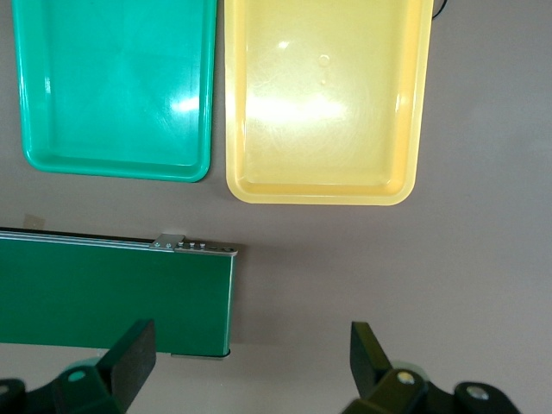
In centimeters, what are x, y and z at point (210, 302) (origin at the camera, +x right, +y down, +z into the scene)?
(-9.3, 12.8, 45.4)

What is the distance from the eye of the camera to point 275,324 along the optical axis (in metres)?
0.536

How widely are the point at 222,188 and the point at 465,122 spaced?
367mm

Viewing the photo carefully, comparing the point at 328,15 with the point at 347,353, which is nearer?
the point at 328,15

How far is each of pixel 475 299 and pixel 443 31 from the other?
1.349 ft

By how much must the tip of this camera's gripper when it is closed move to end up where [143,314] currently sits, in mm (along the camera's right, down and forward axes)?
(-172, 85, 288)

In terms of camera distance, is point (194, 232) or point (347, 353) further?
point (347, 353)

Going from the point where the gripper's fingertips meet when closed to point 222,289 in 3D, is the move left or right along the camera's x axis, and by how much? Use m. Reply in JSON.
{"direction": "left", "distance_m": 0.064}

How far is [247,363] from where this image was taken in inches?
21.60

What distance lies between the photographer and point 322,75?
463 mm

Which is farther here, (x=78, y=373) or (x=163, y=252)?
(x=163, y=252)

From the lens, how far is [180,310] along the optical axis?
453mm

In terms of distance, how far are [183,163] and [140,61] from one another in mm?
149

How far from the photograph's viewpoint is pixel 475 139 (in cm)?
48.7

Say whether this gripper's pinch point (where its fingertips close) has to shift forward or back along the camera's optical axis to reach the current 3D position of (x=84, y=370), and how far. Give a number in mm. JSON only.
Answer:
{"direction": "back", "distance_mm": 54}

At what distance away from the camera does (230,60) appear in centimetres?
43.2

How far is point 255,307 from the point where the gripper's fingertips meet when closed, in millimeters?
379

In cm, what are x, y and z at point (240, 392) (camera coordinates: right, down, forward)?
(-6.4, 31.1, 55.9)

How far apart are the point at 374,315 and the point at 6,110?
24.54 inches

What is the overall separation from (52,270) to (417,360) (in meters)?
0.572

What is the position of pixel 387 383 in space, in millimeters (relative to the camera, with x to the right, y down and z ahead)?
(34, 54, 102)

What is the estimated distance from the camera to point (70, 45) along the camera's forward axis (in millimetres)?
448

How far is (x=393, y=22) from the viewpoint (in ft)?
1.480

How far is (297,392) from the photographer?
1.844 ft

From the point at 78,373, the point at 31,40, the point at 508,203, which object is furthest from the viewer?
the point at 508,203

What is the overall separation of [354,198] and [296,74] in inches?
7.54

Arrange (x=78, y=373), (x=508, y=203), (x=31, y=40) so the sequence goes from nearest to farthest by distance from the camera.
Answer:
(x=78, y=373)
(x=31, y=40)
(x=508, y=203)
